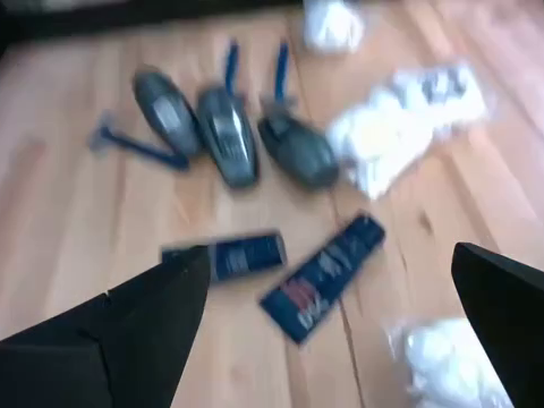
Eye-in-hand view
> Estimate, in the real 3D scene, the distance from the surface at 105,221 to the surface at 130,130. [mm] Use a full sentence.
Going straight from the surface at 105,221 to the surface at 130,130 covers 114mm.
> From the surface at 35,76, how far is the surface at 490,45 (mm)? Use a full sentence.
The distance of the surface at 35,76 from the surface at 490,45 is about 562mm.
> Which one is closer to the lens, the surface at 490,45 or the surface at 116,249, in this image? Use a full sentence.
Of the surface at 490,45 and the surface at 116,249, the shallower in depth is the surface at 116,249.
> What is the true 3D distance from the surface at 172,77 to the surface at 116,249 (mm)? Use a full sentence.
The actual distance between the surface at 172,77 and the surface at 116,249 is close to 231mm.
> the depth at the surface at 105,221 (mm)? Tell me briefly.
The surface at 105,221 lies at roughly 341mm from the camera.
